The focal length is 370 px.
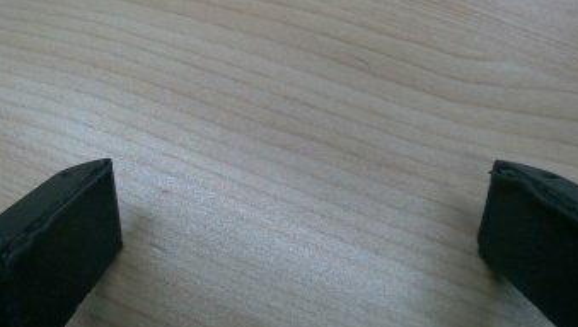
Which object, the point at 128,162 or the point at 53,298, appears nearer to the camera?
the point at 53,298

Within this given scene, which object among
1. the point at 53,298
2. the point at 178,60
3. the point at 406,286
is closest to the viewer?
the point at 53,298

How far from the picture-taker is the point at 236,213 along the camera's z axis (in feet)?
0.323

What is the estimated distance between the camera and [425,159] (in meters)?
0.108

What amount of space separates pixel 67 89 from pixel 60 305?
7.5 cm

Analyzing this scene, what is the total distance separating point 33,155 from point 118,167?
0.026 meters

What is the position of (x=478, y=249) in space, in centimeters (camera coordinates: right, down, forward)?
(4.8, 2.2, 9.8)

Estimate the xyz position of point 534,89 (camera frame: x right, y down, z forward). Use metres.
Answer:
(0.077, -0.023, 0.120)

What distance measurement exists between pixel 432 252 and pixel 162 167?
0.075m

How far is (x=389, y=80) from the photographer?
0.118 meters

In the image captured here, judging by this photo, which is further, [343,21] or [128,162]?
[343,21]

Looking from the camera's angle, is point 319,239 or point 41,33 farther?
point 41,33

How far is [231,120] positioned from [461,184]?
0.067 meters

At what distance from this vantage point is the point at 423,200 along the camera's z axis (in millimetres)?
103

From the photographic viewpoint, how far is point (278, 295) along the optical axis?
0.298 feet

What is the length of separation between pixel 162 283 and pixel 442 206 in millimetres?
75

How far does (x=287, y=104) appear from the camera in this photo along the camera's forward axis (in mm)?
113

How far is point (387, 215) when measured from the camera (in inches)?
3.96

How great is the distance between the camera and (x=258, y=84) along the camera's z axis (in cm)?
11.5

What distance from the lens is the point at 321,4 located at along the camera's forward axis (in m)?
0.130

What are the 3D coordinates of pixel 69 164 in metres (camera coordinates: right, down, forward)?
(-0.063, 0.000, 0.102)

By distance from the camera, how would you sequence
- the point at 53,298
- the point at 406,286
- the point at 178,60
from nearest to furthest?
the point at 53,298 < the point at 406,286 < the point at 178,60

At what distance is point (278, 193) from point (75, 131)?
2.48 inches
